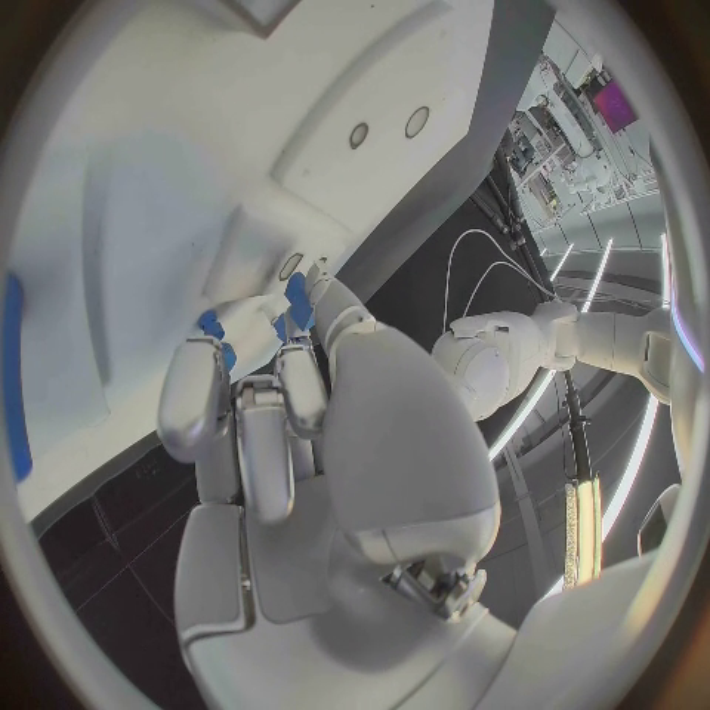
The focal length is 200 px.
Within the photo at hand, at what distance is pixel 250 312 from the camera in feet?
0.53

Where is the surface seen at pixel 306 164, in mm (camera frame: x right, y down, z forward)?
(-20, -71, 77)

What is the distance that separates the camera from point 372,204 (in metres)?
0.16

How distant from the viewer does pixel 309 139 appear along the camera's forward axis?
0.07 m

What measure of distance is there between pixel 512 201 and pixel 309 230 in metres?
0.67

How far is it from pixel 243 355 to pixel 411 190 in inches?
9.76

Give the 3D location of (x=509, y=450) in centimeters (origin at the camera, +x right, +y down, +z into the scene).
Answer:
(218.7, 105.4, 207.6)

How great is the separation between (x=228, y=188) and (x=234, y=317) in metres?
0.10

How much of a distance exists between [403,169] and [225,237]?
143 millimetres

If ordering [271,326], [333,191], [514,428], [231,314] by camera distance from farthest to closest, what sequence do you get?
[514,428]
[271,326]
[231,314]
[333,191]

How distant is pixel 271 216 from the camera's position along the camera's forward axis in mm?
93

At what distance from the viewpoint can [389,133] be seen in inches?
3.56

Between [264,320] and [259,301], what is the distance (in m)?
0.04

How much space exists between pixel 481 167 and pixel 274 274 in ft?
1.53

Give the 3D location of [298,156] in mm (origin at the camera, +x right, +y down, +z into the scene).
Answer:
(-22, -70, 70)

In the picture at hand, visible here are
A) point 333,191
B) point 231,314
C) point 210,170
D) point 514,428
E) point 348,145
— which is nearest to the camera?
point 210,170

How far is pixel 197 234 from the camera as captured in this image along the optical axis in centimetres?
6.7

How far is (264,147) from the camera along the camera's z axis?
0.198 ft

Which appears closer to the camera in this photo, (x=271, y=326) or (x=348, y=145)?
(x=348, y=145)

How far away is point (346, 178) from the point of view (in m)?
0.10

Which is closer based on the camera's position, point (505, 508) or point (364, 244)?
point (364, 244)

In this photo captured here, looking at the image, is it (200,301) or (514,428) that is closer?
(200,301)

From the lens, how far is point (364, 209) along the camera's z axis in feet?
0.50
